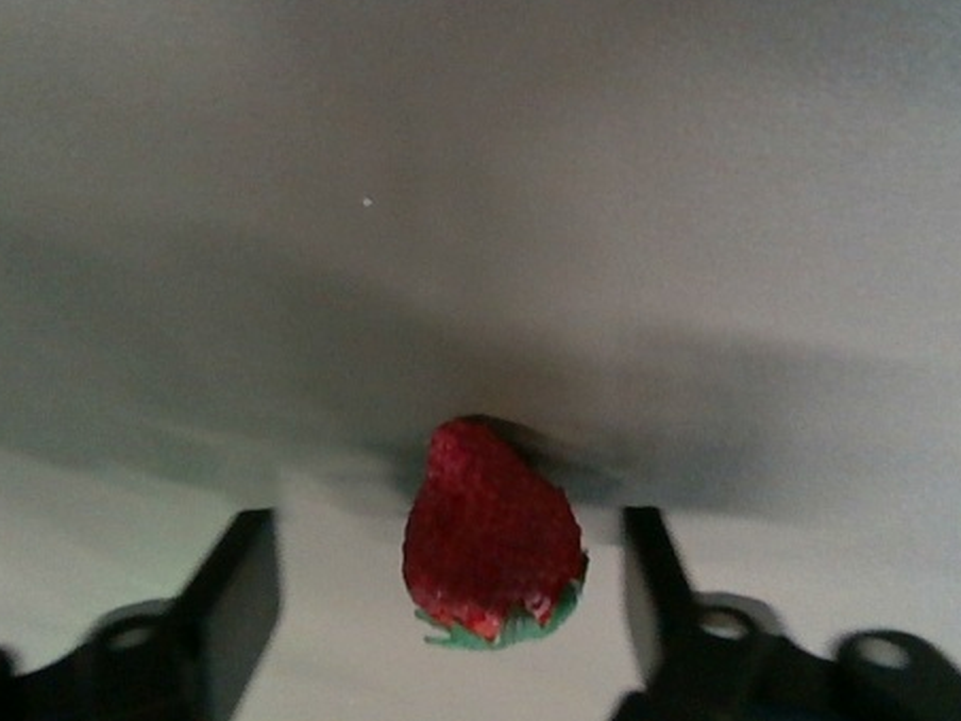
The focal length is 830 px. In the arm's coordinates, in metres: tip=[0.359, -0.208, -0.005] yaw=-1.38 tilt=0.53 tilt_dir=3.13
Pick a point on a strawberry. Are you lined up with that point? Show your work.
Strawberry: at (492, 534)
Where the gripper would land: (450, 545)
Offset right in the picture ~ 0.009 m
Offset up in the picture ~ 0.022 m
Picture right, in the arm's axes = (cos(yaw), sin(yaw)) = (cos(-1.38), sin(-1.38)) = (0.190, -0.982)
Picture up, in the arm's axes = (-sin(yaw), cos(yaw)) = (0.982, 0.190)
Move = offset right * picture right + offset up * picture up = 0.009 * (0.190, -0.982) + 0.022 * (0.982, 0.190) = (0.023, -0.005) m
New position = tip + move = (0.359, -0.208) + (0.023, -0.005) = (0.382, -0.213) m
Length of the move = sqrt(0.023**2 + (-0.005)**2) = 0.024 m
Lined up (within 0.02 m)? 0.024 >= 0.02, so no
